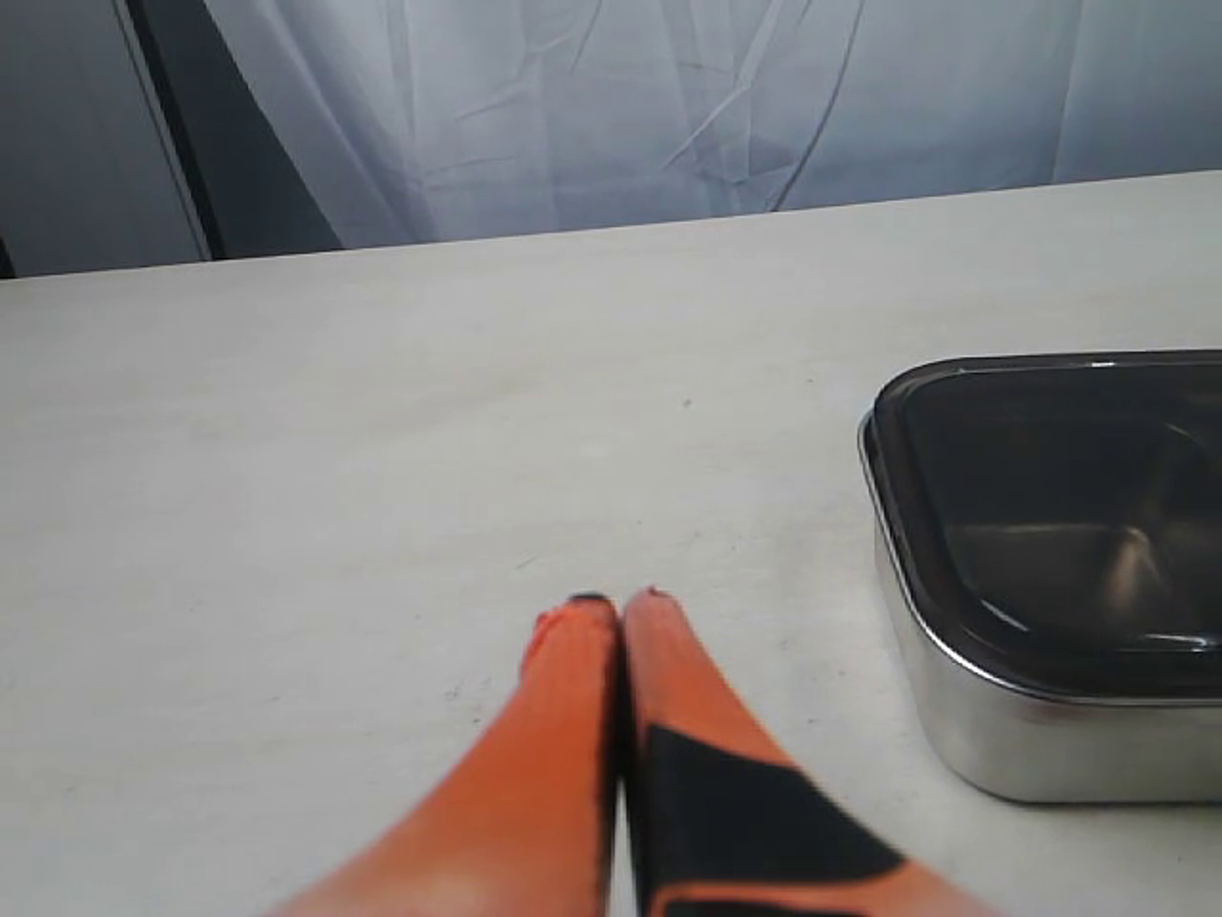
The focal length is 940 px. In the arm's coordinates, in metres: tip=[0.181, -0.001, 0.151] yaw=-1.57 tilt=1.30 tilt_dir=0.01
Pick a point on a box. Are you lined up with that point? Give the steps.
Box: at (1032, 734)
Where the gripper would land, going straight down: below the picture
Offset right in the picture ≈ 0.118 m
Offset up in the picture ≈ 0.091 m
Picture right, in the arm's axes = (cos(yaw), sin(yaw)) = (cos(-1.57), sin(-1.57)) = (0.001, -1.000)
Picture up, in the arm's axes = (-sin(yaw), cos(yaw)) = (1.000, 0.001)
Move = offset right × picture right + offset up × picture up = 0.118 × (0.001, -1.000) + 0.091 × (1.000, 0.001) = (0.091, -0.118) m
New position = tip + move = (0.181, -0.001) + (0.091, -0.118) = (0.272, -0.119) m
Length of the move = √(0.091² + (-0.118)²) = 0.149 m
Lined up (within 0.02 m)? 0.149 ≥ 0.02, so no
